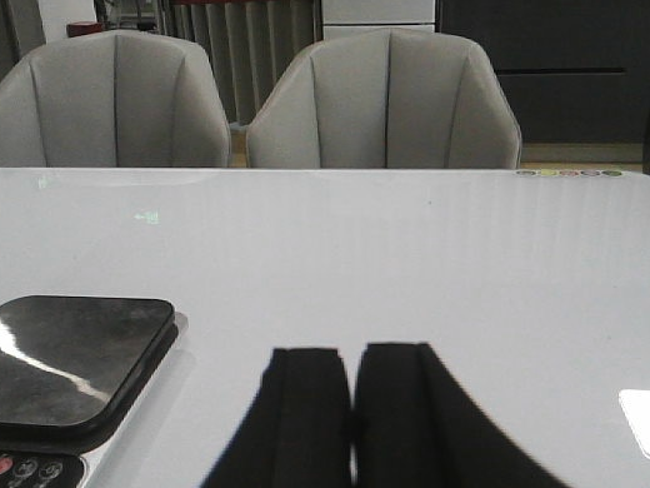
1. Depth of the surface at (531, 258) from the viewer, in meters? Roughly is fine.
That's 0.60 meters.
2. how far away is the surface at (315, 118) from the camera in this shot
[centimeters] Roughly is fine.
Approximately 113 centimeters.
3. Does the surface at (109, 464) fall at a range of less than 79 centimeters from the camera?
Yes.
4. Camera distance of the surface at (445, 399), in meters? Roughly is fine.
Around 0.10 meters.
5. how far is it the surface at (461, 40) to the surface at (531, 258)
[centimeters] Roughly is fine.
Just about 62 centimeters.
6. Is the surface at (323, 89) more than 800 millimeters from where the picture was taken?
Yes.
